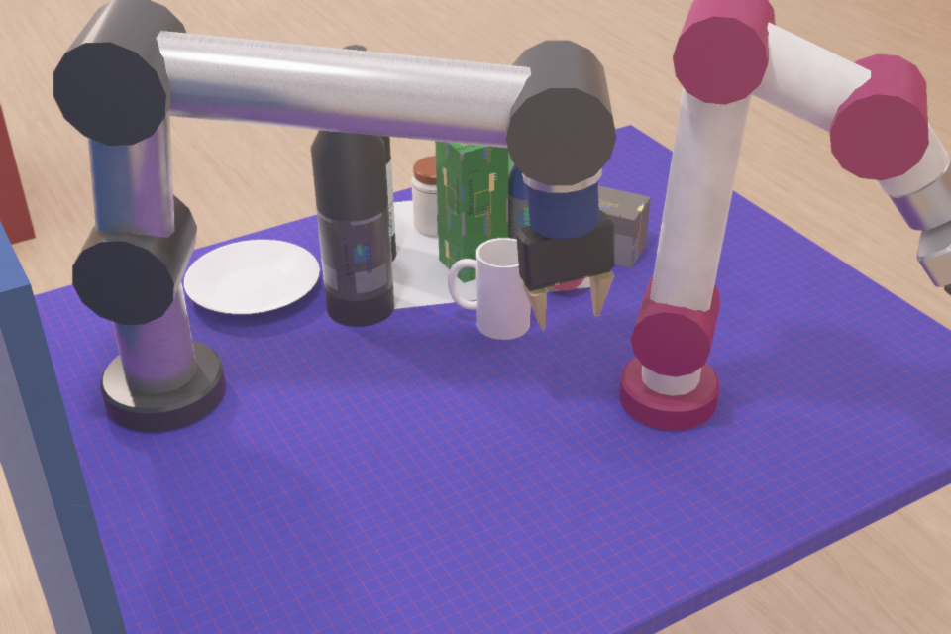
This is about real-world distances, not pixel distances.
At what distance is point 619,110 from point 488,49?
64.4 cm

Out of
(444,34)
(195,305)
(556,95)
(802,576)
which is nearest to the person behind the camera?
(556,95)

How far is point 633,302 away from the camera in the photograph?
153.7 cm

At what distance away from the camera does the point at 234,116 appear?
1.146 m

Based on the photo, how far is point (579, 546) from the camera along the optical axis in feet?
3.899

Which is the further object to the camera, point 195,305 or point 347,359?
point 195,305

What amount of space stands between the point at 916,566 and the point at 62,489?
1.846m

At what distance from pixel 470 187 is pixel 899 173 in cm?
57.7

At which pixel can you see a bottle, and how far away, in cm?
[354, 226], 141.2 cm

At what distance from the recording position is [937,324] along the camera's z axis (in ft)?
4.892

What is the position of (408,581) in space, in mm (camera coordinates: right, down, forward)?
(-65, 258, 1152)

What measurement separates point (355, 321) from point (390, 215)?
0.560ft

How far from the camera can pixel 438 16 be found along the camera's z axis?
14.382 ft

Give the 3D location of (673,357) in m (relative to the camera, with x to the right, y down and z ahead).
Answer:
(0.214, 0.043, 1.278)

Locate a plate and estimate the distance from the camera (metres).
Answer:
(252, 276), 1.587 metres

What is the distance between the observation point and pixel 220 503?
1.243 m

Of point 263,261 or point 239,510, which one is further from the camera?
point 263,261

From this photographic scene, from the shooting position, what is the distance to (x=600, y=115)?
3.686 ft

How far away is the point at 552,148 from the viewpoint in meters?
1.144
